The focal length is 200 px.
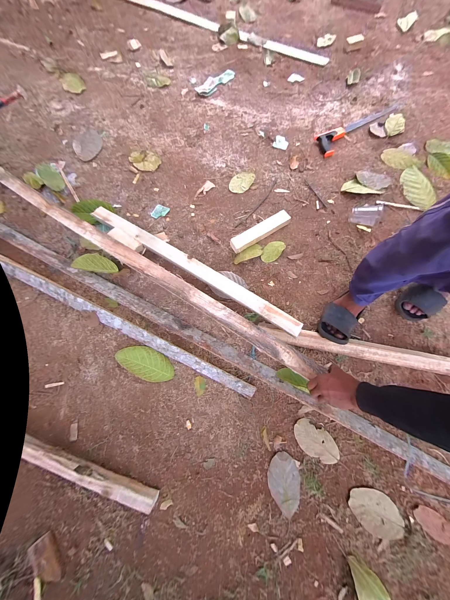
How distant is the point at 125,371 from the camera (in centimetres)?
74.9

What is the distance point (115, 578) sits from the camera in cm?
61.4

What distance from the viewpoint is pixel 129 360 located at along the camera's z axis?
730mm

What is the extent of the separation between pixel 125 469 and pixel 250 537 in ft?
1.463

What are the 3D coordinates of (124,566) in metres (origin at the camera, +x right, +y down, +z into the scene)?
(-0.307, 0.816, 0.625)

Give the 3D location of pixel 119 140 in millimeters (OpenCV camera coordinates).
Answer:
(-548, -831, 1060)

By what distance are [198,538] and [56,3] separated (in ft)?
9.680

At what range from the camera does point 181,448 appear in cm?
68.5

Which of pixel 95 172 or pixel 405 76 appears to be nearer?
pixel 95 172

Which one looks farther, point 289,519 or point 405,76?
point 405,76

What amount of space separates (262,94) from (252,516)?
6.174 ft

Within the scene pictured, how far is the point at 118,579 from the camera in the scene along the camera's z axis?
2.010 feet

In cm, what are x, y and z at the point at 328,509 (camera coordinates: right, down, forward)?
(31.6, 63.7, 62.0)

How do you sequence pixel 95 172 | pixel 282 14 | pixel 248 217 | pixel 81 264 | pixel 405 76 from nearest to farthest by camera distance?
pixel 81 264
pixel 248 217
pixel 95 172
pixel 405 76
pixel 282 14

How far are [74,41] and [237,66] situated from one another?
1028 mm

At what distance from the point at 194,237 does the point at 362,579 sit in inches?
48.15

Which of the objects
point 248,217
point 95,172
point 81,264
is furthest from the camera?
point 95,172

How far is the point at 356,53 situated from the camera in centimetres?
119.4

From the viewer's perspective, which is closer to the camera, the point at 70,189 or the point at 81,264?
the point at 81,264

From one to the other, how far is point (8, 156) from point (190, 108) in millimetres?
961

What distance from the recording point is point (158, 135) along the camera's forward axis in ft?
3.468

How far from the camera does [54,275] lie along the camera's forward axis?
863 mm

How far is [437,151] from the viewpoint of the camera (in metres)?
0.961
